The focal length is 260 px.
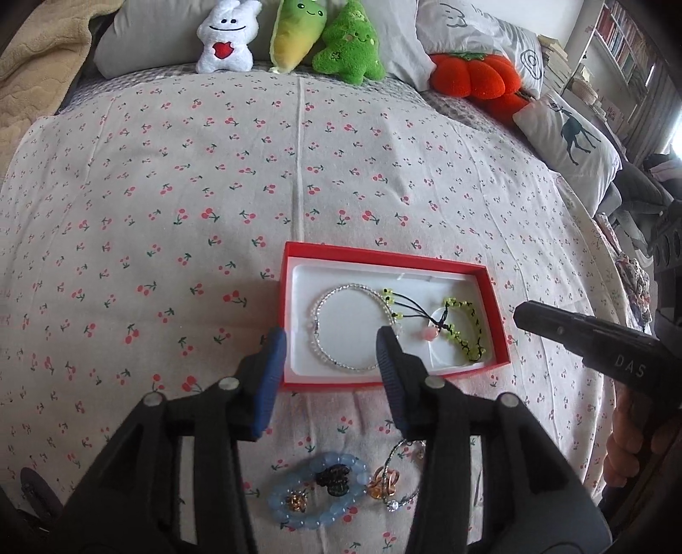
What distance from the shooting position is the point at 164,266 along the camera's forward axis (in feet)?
0.626

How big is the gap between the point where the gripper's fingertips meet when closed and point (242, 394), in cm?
6.5

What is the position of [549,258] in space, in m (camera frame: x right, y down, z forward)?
(0.381, -0.016, 0.335)

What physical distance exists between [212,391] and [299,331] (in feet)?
0.312

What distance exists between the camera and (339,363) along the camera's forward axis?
157mm

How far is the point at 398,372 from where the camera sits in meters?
0.083

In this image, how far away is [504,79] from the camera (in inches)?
19.34

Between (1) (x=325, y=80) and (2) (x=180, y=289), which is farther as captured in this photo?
(1) (x=325, y=80)

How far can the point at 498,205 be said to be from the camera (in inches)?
14.48

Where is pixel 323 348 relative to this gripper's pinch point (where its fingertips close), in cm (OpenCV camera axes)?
(-0.4, 1.7, 3.1)

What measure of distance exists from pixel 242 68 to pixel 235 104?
0.639 feet

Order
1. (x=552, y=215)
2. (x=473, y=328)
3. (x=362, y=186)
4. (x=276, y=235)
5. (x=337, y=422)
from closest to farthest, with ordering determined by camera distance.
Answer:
(x=337, y=422), (x=473, y=328), (x=276, y=235), (x=362, y=186), (x=552, y=215)

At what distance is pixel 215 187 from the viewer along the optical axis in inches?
9.43

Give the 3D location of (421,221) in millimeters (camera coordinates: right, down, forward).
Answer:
(103, -52, 276)

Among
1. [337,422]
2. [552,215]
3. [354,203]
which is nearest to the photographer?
[337,422]

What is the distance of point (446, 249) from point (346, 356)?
0.178 meters

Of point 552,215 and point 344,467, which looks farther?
point 552,215

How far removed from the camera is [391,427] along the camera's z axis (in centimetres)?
17.1

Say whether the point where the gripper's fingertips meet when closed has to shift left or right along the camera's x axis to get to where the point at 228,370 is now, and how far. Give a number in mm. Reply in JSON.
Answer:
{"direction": "left", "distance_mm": 71}

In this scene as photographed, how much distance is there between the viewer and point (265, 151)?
28.2 centimetres

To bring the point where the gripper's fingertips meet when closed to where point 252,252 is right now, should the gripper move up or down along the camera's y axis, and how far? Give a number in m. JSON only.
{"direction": "up", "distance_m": 0.048}

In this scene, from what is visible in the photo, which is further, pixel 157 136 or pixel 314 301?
pixel 157 136

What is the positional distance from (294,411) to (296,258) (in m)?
0.109

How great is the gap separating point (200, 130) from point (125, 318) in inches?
9.16

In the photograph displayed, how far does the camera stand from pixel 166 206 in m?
0.215

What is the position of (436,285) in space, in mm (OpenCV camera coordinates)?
(90, 15, 207)

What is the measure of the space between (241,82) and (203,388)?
38.2 centimetres
